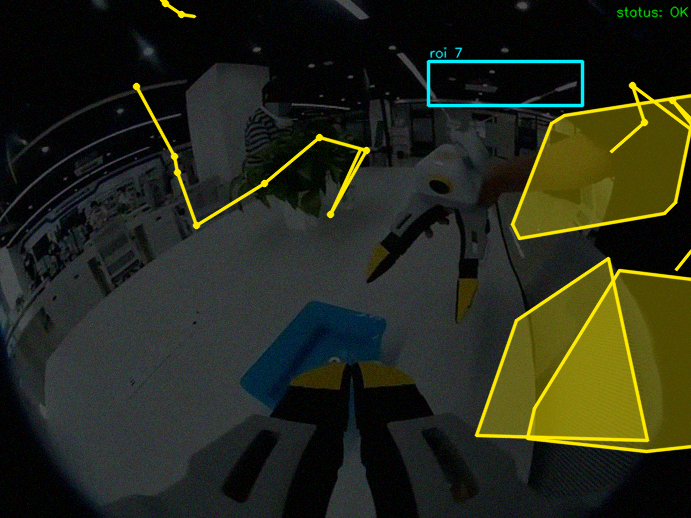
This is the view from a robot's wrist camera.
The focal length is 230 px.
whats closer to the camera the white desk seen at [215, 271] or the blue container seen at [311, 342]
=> The blue container
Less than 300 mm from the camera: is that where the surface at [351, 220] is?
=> No
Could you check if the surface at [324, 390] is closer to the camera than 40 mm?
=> No
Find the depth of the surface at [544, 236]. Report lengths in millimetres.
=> Roughly 2054 mm
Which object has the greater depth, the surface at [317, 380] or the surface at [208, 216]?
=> The surface at [208, 216]
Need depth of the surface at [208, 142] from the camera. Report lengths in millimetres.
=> Roughly 2542 mm
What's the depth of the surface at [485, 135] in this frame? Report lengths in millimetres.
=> Roughly 4505 mm
